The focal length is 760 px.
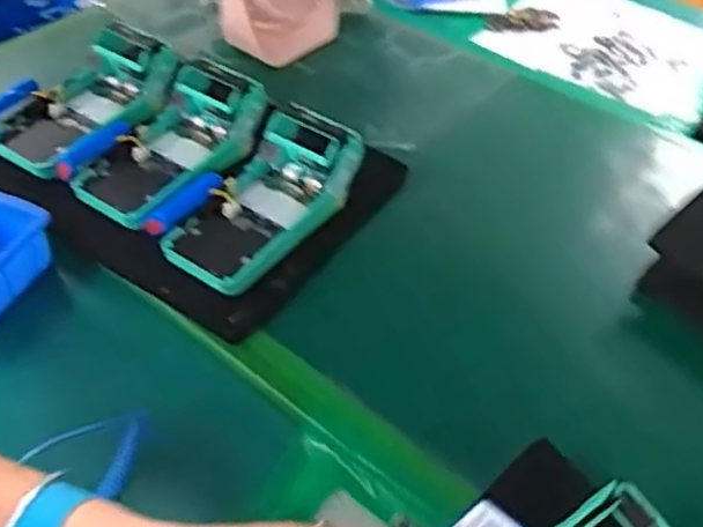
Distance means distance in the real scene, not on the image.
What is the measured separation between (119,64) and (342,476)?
42.8cm

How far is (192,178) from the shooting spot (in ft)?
2.016

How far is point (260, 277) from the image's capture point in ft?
1.860

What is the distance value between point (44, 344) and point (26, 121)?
8.73 inches

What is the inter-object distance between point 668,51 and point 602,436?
0.531m

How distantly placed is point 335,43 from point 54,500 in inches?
23.39

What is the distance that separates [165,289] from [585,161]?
0.439 m

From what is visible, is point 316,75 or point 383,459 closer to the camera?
point 383,459

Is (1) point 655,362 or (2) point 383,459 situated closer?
(2) point 383,459

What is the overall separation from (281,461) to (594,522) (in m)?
0.204

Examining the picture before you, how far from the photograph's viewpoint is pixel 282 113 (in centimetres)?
62.4

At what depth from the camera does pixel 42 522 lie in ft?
1.146

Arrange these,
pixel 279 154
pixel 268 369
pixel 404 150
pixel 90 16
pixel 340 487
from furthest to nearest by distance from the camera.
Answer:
pixel 90 16, pixel 404 150, pixel 279 154, pixel 268 369, pixel 340 487

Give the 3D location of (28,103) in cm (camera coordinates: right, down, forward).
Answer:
(-27.9, -13.8, 65.5)

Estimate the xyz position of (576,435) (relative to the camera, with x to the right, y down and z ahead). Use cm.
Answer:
(17.1, 13.1, 58.1)

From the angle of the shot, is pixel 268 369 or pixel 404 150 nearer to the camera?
pixel 268 369

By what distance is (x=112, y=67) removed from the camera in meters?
0.693

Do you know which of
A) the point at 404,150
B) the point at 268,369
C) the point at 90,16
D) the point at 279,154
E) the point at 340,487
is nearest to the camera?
the point at 340,487

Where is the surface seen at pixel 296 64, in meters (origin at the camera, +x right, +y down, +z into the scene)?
(-0.057, -0.206, 0.784)

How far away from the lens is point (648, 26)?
936 millimetres

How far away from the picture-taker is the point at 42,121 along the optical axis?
65.8 centimetres

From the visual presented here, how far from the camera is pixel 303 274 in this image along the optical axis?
0.586 meters

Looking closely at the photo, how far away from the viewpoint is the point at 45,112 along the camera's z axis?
2.161 ft
